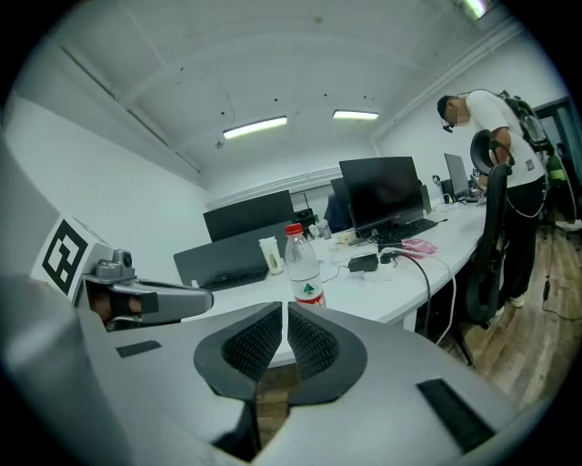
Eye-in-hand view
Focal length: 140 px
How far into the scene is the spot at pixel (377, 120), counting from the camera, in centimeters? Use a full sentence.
In this image, the depth of the spot at pixel (377, 120) is roughly 267.5 cm.
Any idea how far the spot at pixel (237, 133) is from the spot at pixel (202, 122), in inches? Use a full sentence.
The real-world distance between the spot at pixel (237, 133) and the spot at pixel (202, 122) is approximately 30.7 in.
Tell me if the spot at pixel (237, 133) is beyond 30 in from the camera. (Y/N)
Y
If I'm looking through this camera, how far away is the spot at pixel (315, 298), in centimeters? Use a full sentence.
Along the camera's viewing axis, the spot at pixel (315, 298) is 24.3 cm out.
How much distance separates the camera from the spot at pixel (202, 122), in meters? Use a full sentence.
Relative to the camera, the spot at pixel (202, 122) sits at a depth of 1.837 m.
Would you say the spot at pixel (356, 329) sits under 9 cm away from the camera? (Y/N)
Y
